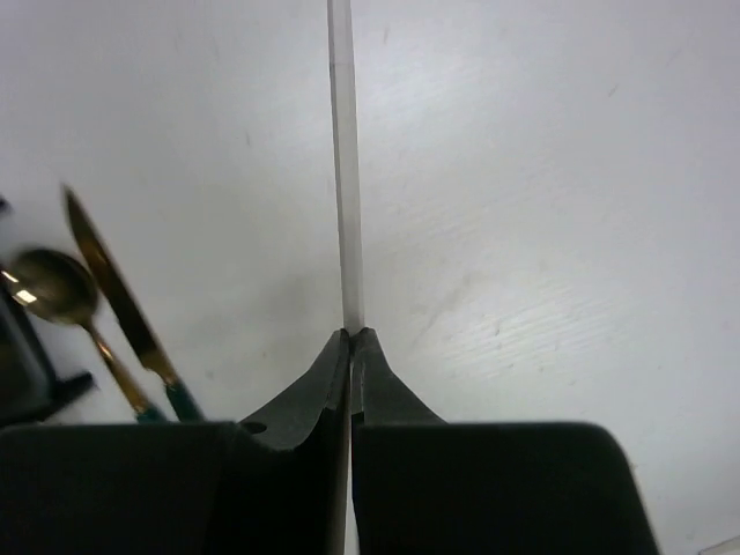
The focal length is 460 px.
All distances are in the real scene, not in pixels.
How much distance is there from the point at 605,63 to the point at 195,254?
24.0cm

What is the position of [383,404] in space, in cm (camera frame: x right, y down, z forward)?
(0.2, 2.3, 8.5)

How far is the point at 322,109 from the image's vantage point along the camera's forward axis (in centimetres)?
23.3

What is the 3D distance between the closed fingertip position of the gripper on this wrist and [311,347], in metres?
0.112

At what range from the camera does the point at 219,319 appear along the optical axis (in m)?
0.249

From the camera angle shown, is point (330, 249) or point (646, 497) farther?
point (646, 497)

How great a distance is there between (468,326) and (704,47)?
0.195 m

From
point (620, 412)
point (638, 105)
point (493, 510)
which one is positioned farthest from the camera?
point (620, 412)

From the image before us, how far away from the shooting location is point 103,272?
23.9 centimetres

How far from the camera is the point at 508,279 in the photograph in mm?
257

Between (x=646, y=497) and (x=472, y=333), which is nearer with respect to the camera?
(x=472, y=333)

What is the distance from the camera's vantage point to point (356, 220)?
0.245 metres

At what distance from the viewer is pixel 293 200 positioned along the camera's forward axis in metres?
0.240

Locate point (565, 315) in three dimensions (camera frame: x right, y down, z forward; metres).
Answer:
(0.112, 0.020, 0.264)

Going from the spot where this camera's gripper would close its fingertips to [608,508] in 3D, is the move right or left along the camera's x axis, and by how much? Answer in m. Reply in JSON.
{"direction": "right", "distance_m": 0.021}

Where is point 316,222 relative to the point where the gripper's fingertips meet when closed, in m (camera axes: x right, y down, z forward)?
(-0.024, -0.050, 0.094)

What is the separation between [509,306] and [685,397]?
13.1cm

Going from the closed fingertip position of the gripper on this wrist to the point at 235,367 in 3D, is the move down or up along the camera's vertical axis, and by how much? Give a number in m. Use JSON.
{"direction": "down", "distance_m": 0.029}

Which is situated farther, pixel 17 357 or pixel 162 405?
pixel 162 405

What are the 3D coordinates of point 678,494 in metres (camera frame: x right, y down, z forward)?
(0.199, 0.139, 0.294)

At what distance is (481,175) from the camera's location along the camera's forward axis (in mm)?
245

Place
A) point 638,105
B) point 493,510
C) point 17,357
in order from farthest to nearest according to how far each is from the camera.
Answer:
point 638,105 → point 17,357 → point 493,510

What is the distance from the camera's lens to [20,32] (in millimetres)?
216

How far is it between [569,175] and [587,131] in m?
0.025

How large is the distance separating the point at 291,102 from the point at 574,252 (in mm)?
174

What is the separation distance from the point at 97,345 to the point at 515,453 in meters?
0.268

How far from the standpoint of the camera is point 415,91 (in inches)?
9.24
